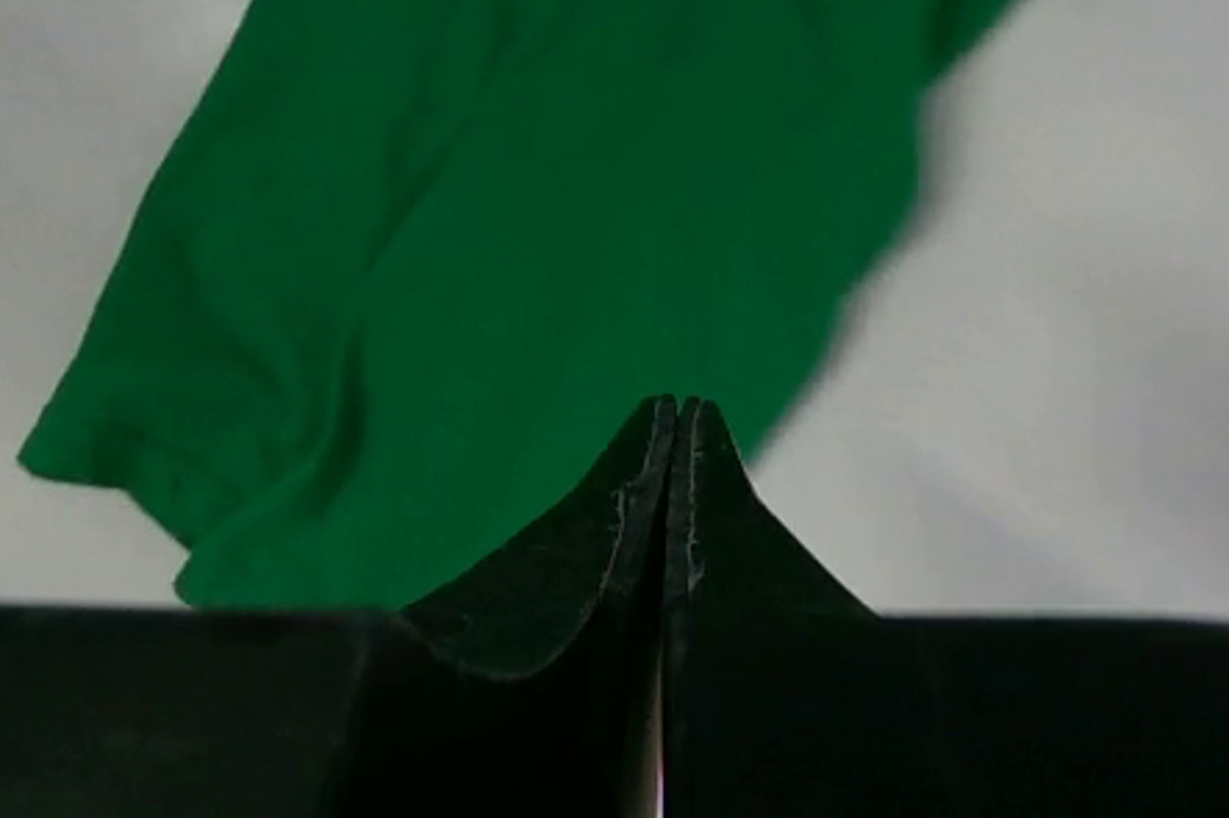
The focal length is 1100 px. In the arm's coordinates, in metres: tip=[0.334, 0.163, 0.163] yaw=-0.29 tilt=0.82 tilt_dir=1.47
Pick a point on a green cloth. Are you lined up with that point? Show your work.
Green cloth: at (545, 148)
Going straight down, the gripper lands at: (812, 317)
Offset right in the image ≈ -0.072 m
Offset up in the image ≈ 0.045 m
Image right, in the arm's axes = (cos(yaw), sin(yaw)) = (cos(-0.29), sin(-0.29)) = (0.958, -0.286)
Image up, in the arm's axes = (-sin(yaw), cos(yaw)) = (0.286, 0.958)
Move = offset right · image right + offset up · image up = -0.072 · (0.958, -0.286) + 0.045 · (0.286, 0.958) = (-0.056, 0.064) m
Target = tip + move = (0.334, 0.163) + (-0.056, 0.064) = (0.278, 0.227) m
Distance to move = √((-0.056)² + 0.064²) = 0.085 m
Lined up (within 0.02 m)? 0.085 ≥ 0.02, so no
